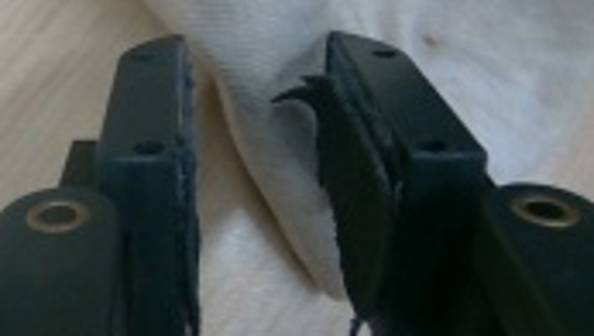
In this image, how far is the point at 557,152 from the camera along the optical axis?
0.147 m

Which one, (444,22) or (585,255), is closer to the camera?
(585,255)

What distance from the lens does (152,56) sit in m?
0.092

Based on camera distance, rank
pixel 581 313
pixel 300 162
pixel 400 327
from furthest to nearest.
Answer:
pixel 300 162 > pixel 400 327 > pixel 581 313

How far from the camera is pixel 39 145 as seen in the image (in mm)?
114

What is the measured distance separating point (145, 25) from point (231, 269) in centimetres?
4.3

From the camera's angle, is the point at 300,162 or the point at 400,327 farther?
the point at 300,162

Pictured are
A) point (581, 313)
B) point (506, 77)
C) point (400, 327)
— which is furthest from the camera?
point (506, 77)

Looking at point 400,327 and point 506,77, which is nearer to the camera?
point 400,327

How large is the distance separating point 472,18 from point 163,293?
7.2cm

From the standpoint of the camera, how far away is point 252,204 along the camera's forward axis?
5.03 inches

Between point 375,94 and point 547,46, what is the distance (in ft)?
0.189

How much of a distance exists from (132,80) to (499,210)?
0.043m

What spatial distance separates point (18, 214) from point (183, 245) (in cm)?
1.8

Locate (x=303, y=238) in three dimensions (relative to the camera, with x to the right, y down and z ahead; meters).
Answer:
(0.001, 0.011, 0.116)

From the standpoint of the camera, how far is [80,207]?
2.79 inches

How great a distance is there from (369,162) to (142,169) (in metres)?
0.024

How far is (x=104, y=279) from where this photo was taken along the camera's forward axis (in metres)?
0.062

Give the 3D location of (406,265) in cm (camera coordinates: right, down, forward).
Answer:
(1.1, 1.0, 8.0)

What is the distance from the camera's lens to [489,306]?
2.96 inches

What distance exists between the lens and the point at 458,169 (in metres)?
0.076

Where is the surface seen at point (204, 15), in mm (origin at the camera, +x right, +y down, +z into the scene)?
(-12, -20, 95)

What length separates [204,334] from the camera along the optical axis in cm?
12.5
